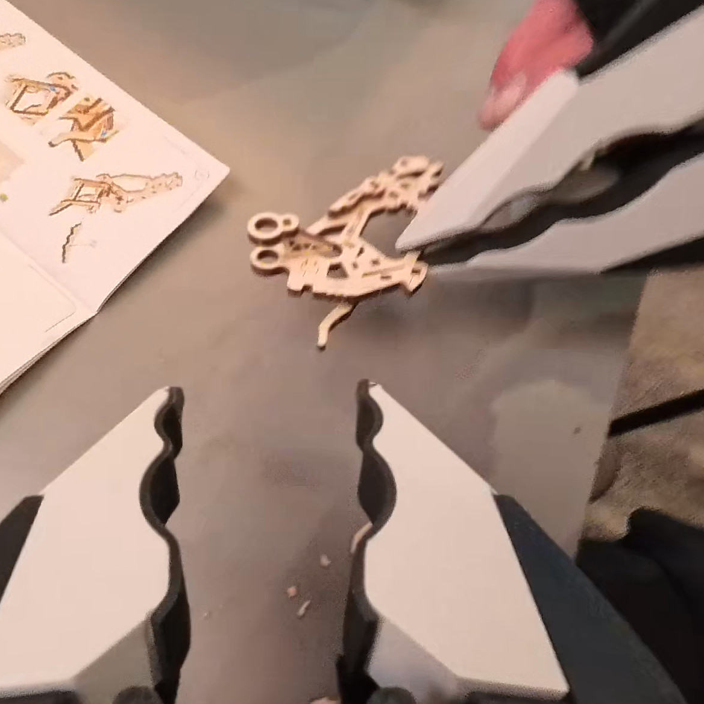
Estimate the true distance between the spot at (159, 254) and the assembly at pixel (342, 243). [millimetres]
87
Quick one: depth of the spot at (489, 167), in millimetres?
175
If you measured straight from the spot at (489, 167) to the spot at (700, 694) with a ruler, what would you get, in millimetres?
223
